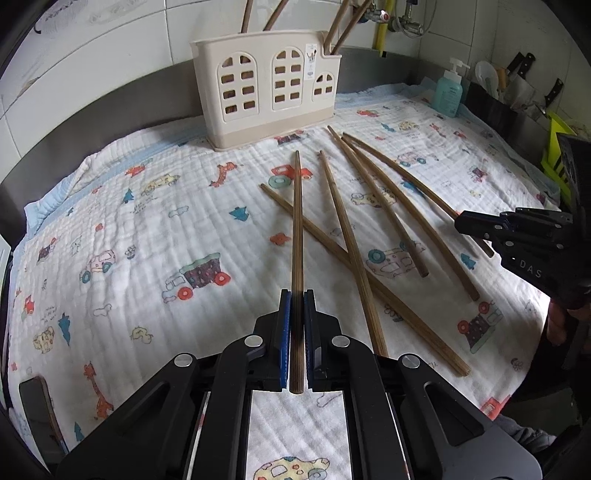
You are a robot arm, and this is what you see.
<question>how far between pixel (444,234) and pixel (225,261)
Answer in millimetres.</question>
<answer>Roughly 192 mm in a straight line.</answer>
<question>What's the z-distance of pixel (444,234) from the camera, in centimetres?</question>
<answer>It's 18.1 cm away.</answer>
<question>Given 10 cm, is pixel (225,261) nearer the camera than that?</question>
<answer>Nope</answer>
